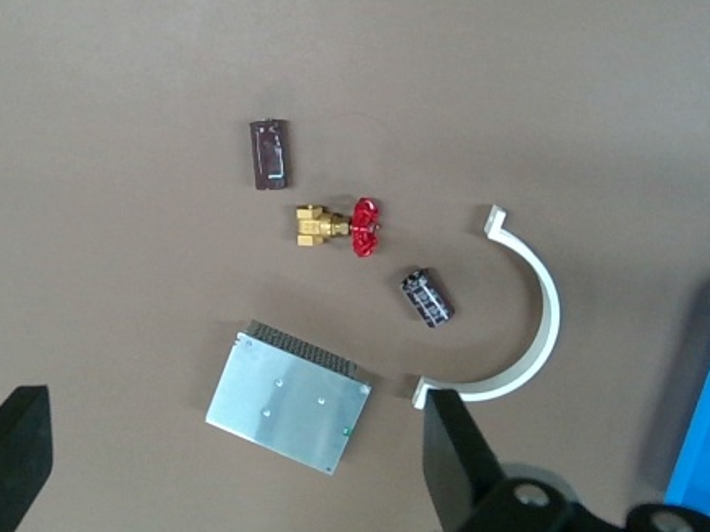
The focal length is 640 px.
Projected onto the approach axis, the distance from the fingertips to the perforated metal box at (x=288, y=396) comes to 40.4 centimetres.
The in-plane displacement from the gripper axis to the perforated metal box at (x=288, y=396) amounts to 2.1 centimetres right and 17.0 centimetres down.
